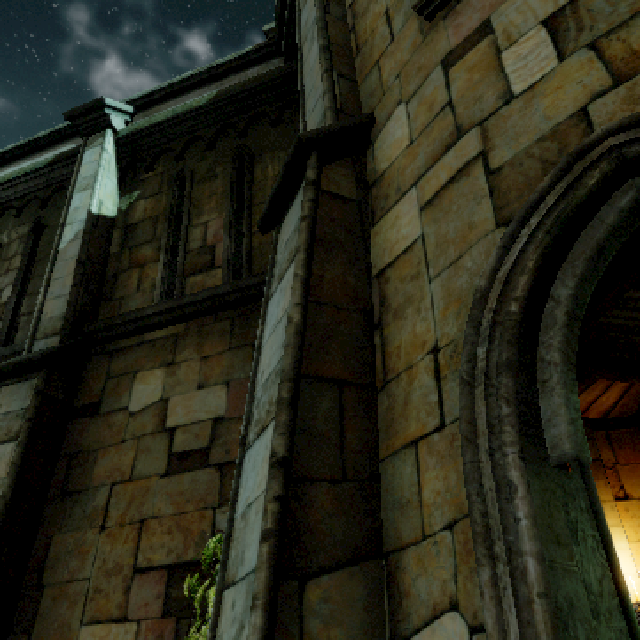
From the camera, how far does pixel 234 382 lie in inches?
236

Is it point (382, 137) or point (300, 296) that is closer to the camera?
point (300, 296)

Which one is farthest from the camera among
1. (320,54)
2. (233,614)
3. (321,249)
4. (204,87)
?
(204,87)

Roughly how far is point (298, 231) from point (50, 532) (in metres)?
4.26

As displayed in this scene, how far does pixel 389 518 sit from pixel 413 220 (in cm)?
183

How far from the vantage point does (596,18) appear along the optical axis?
2.99m

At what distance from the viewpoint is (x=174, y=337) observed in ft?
22.1

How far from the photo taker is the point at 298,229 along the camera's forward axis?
379cm

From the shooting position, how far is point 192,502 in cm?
536

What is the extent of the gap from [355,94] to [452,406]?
334 centimetres

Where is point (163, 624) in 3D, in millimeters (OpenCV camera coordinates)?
(-1295, 2532, 4794)

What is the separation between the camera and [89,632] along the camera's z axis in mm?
5026

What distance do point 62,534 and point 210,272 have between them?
130 inches

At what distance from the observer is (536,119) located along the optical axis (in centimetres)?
300

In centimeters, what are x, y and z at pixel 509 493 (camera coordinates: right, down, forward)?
(76, 70, 227)

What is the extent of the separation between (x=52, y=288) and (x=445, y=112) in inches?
229

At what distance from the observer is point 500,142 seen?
315 centimetres

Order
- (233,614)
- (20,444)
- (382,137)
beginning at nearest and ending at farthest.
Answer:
1. (233,614)
2. (382,137)
3. (20,444)

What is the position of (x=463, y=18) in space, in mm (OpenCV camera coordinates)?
(1014, -2130, 3947)

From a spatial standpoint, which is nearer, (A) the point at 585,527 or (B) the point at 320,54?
(A) the point at 585,527

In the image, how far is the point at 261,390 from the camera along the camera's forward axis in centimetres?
367

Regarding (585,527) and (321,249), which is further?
(321,249)

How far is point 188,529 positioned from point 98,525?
3.49ft
